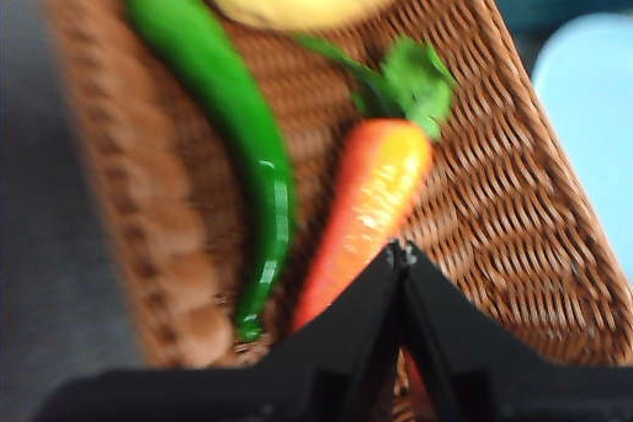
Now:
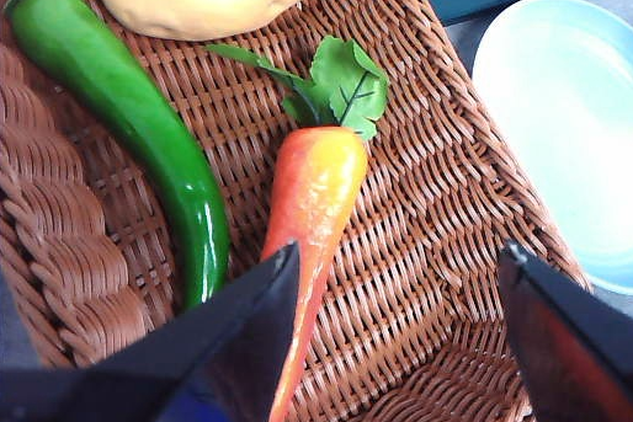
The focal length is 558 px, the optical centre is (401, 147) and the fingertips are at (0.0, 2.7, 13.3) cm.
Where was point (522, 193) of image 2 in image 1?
[576, 202]
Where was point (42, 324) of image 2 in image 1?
[134, 271]
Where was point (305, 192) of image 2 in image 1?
[370, 178]
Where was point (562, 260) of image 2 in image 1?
[610, 269]
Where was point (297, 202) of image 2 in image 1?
[362, 187]
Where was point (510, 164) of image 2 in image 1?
[566, 172]
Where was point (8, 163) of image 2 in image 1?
[122, 122]
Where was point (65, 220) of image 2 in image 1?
[161, 181]
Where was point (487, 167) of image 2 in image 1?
[542, 174]
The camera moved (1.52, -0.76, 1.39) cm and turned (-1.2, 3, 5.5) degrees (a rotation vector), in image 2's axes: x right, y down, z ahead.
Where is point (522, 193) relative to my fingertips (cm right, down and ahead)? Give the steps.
Same point in image 1: (576, 202)
Lens distortion: small
Without the rotation = (576, 202) rotated by (1.2, -3, -5.5) degrees = (548, 174)
Shift in x = 548 - 522 = 26 px
Pixels from centre = 548 - 401 = 147 px
Depth = (focal length * move right - pixels from centre * move ahead) / shift = (558 * 1.52 - 147 * 1.39) / 26 = (848.16 - 204.33) / 26 = 643.83 / 26 = 24.8 cm
Right of the camera = (x - centre x) * depth / focal length = (522 - 401) * 24.8 / 558 = 5.4 cm
Down from the camera = (y - centre y) * depth / focal length = (193 - 147) * 24.8 / 558 = 2.0 cm
Offset = (right, down, depth) - fingertips = (5.4, 2.0, 24.8) - (0.0, 2.7, 13.3) = (5.4, -0.7, 11.5) cm
If I closed now, would that point be between the fingertips? no
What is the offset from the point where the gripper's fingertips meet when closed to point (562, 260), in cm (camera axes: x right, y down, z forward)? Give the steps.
Same point in image 1: (610, 269)
Lens distortion: small
Without the rotation = (610, 269) rotated by (1.2, -3, -5.5) degrees = (586, 236)
Shift in x = 586 - 562 = 24 px
Pixels from centre = 586 - 401 = 185 px
Depth = (focal length * move right - pixels from centre * move ahead) / shift = (558 * 1.52 - 185 * 1.39) / 24 = (848.16 - 257.15) / 24 = 591.01 / 24 = 24.6 cm
Right of the camera = (x - centre x) * depth / focal length = (562 - 401) * 24.6 / 558 = 7.1 cm
Down from the camera = (y - centre y) * depth / focal length = (260 - 147) * 24.6 / 558 = 5.0 cm
Offset = (right, down, depth) - fingertips = (7.1, 5.0, 24.6) - (0.0, 2.7, 13.3) = (7.1, 2.3, 11.3) cm
If I closed now, would that point be between the fingertips? no
